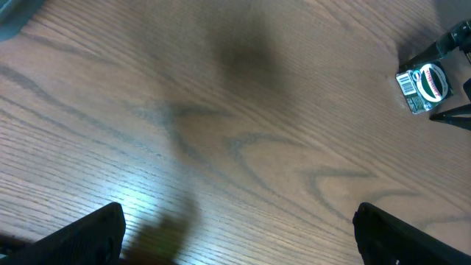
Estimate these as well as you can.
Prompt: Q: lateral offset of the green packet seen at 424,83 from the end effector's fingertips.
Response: right by 0.263 m

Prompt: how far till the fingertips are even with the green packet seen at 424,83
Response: around 0.259 m

